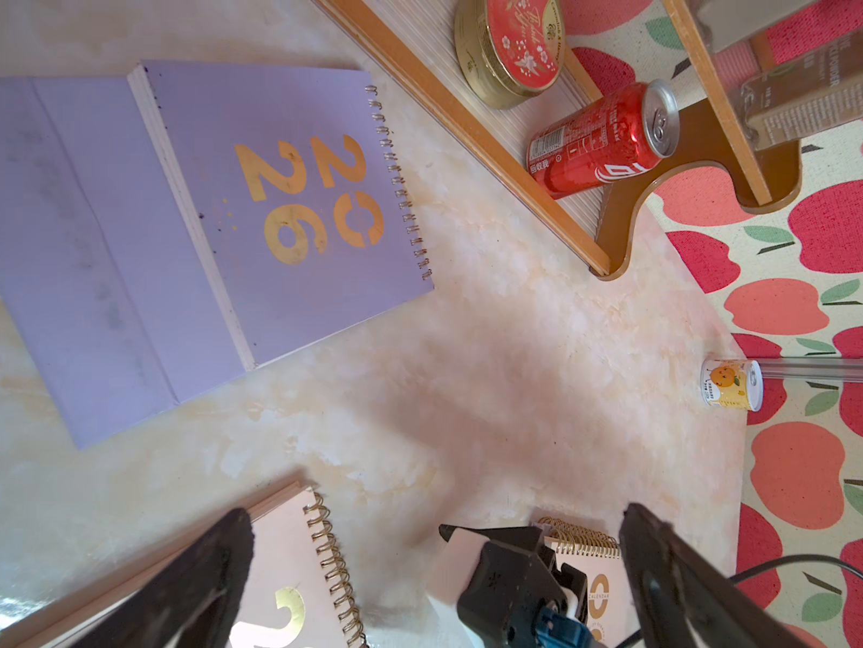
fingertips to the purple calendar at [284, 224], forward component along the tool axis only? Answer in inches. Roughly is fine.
6 inches.

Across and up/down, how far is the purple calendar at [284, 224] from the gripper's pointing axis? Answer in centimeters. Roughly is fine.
9 centimeters left, 4 centimeters up.

